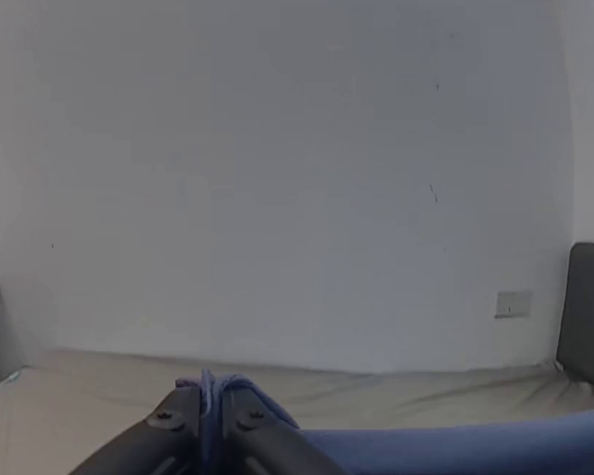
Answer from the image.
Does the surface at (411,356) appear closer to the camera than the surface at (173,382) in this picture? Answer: No
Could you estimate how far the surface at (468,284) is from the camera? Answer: Approximately 147 cm
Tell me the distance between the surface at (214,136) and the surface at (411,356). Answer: Approximately 106 cm
